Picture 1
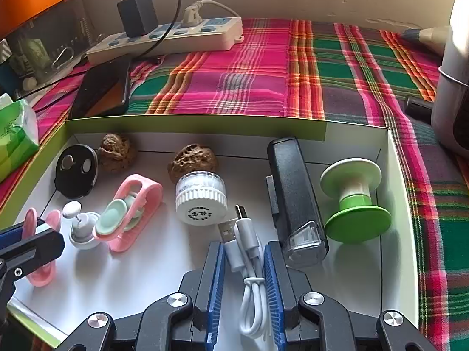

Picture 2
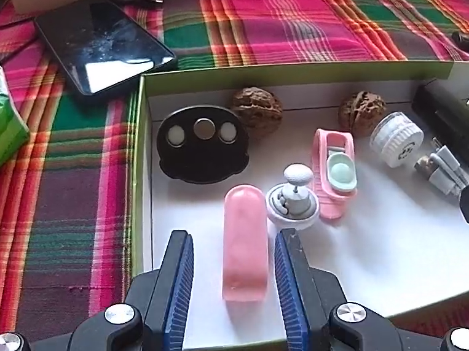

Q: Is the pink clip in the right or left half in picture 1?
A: Left
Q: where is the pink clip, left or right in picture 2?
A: Right
